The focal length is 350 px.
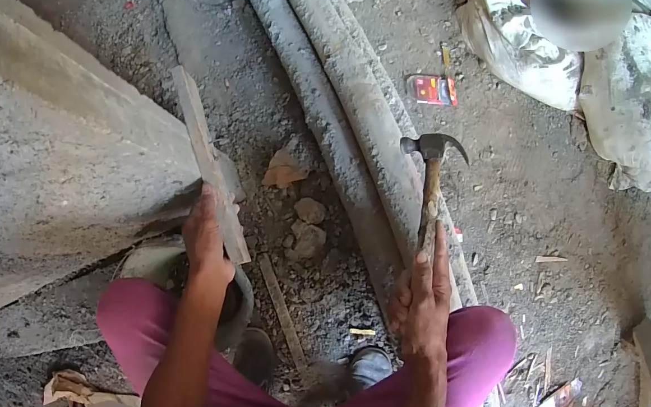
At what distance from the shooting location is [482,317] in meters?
0.381

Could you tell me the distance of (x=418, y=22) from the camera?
83.5 centimetres

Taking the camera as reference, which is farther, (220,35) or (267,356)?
(220,35)

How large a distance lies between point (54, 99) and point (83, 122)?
0.038m

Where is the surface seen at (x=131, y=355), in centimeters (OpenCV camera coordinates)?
(-25.6, 21.3, 38.3)

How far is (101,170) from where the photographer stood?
0.295 m

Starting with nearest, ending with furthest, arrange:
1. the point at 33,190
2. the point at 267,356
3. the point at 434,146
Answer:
the point at 33,190
the point at 434,146
the point at 267,356

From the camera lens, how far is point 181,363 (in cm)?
35.1

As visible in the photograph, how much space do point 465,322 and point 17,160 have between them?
0.498 meters

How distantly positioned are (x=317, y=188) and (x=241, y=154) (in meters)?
0.193

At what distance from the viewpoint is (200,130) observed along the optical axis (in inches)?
19.03

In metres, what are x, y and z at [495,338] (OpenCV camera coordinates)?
(0.214, 0.162, 0.363)

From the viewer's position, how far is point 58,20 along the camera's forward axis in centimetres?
88.3

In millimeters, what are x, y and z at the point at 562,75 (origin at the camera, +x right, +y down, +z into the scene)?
(620, -306, 678)

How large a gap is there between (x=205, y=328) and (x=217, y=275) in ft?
0.236

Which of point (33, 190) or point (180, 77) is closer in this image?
point (33, 190)

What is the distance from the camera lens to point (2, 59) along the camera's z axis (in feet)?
0.395

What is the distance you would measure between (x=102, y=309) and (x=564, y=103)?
3.619 feet

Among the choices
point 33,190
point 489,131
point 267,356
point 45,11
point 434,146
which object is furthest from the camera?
point 45,11

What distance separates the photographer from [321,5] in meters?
0.620

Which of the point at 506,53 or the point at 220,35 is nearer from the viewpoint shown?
the point at 506,53

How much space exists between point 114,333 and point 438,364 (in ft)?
1.357

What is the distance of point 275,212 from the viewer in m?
0.759
